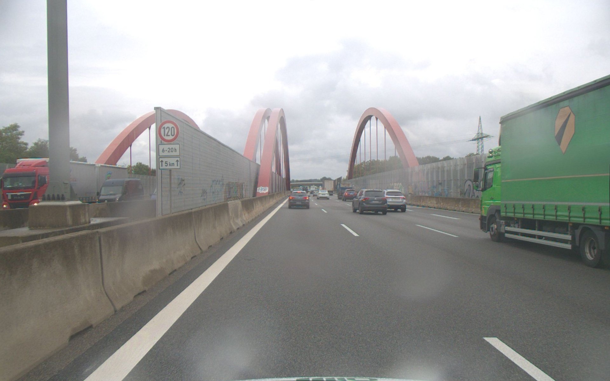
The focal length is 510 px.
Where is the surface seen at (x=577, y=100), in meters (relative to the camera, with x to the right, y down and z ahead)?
(5.95, -1.85, 11.41)

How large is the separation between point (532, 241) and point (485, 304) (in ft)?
24.7

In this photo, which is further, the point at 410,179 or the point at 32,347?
the point at 410,179

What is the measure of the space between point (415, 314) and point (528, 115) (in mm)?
9303

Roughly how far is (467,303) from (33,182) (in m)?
38.0

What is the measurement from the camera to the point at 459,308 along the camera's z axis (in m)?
6.83

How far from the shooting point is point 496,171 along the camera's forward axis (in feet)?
53.7

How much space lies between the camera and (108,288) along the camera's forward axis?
251 inches

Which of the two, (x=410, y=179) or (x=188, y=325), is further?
(x=410, y=179)

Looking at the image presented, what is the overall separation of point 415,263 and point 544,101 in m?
5.47

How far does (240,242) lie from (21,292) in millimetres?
10463

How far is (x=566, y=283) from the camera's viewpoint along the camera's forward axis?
28.9 ft

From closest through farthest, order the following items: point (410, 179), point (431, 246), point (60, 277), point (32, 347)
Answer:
point (32, 347) → point (60, 277) → point (431, 246) → point (410, 179)

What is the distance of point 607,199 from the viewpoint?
10290 millimetres

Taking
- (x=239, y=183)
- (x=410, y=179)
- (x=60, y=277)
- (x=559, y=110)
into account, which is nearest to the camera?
(x=60, y=277)

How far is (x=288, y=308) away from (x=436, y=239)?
10.9m

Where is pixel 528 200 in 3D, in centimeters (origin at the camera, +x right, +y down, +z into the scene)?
(585, 33, 1375)

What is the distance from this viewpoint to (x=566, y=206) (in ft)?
38.6

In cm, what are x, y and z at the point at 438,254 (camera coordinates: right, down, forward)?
(313, 157, 1249)

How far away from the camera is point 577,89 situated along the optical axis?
11.3 metres

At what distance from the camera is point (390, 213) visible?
3323cm

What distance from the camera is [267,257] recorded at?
11.9 metres

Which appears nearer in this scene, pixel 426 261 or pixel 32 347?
pixel 32 347
